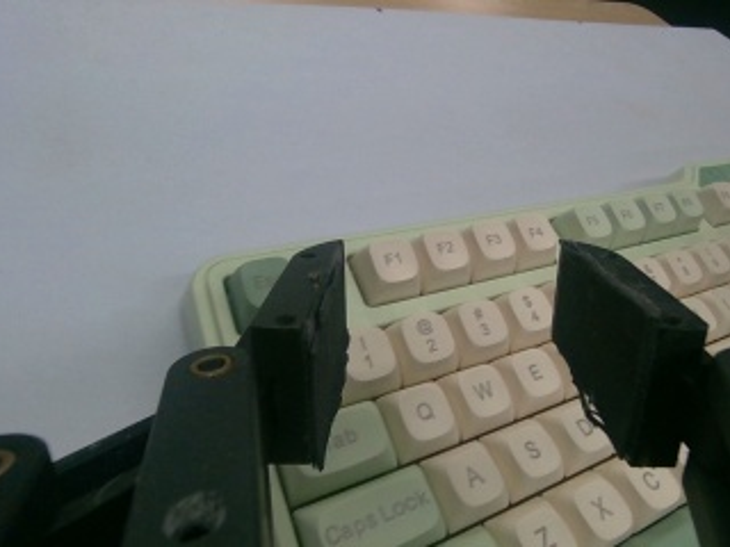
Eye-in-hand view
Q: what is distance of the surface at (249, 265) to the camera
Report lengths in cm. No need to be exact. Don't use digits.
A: Fourteen centimetres
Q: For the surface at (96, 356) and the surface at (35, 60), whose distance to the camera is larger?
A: The surface at (35, 60)
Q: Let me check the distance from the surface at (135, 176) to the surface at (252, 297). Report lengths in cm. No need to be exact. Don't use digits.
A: Eleven centimetres
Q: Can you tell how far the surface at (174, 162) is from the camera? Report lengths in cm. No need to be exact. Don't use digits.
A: Twenty-two centimetres
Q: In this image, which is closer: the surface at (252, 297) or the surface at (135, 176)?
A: The surface at (252, 297)
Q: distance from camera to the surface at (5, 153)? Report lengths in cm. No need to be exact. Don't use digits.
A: Twenty centimetres
